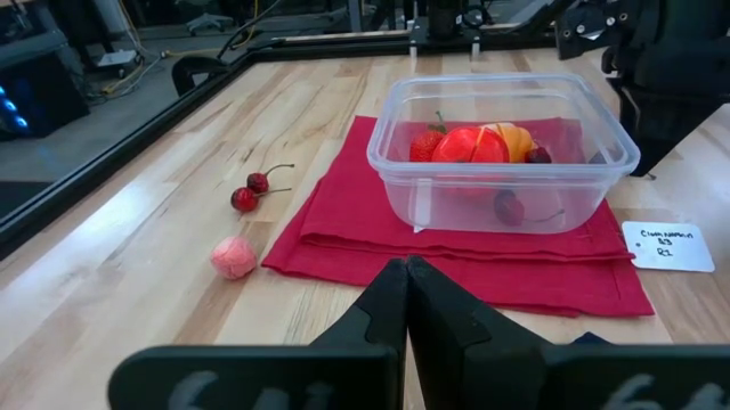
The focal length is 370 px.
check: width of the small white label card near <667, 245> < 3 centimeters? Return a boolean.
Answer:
False
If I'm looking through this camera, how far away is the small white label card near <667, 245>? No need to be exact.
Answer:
The small white label card near <667, 245> is at a depth of 26 centimeters.
